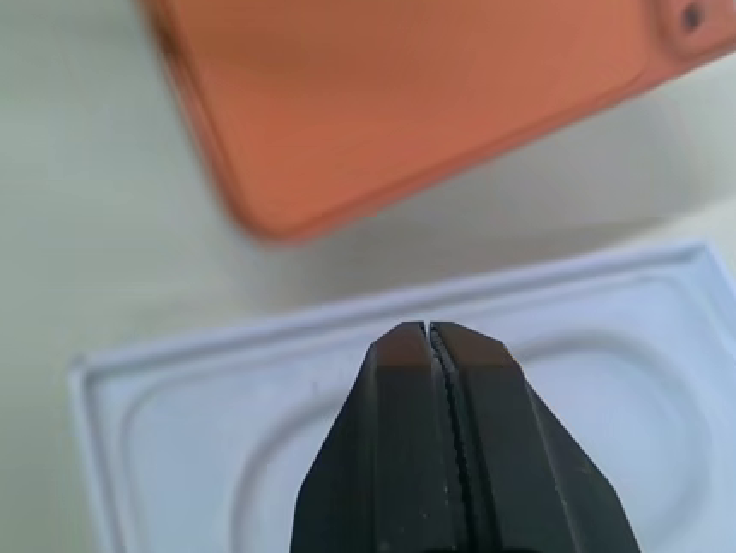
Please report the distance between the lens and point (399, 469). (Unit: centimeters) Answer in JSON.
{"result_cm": 6.4}

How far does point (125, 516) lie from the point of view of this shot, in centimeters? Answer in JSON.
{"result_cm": 14.2}

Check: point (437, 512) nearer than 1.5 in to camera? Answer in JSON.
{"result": false}

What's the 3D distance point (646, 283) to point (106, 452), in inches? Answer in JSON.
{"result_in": 6.8}

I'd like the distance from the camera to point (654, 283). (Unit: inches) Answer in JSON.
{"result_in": 8.8}

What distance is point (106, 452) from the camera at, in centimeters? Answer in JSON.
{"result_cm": 14.8}

